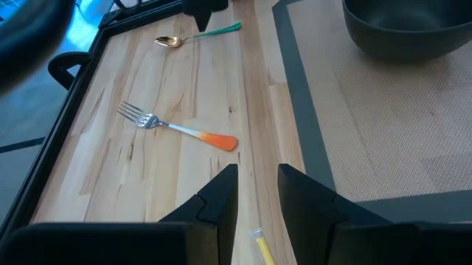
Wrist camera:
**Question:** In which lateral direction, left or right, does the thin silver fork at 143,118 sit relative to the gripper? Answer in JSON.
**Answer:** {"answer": "left"}

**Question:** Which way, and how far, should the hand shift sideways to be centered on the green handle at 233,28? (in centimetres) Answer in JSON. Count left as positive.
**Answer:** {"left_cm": 2.0}

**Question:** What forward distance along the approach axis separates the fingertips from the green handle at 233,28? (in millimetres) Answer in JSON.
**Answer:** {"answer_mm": 403}

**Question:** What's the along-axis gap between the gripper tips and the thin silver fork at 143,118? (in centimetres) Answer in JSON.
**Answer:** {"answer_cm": 27.8}

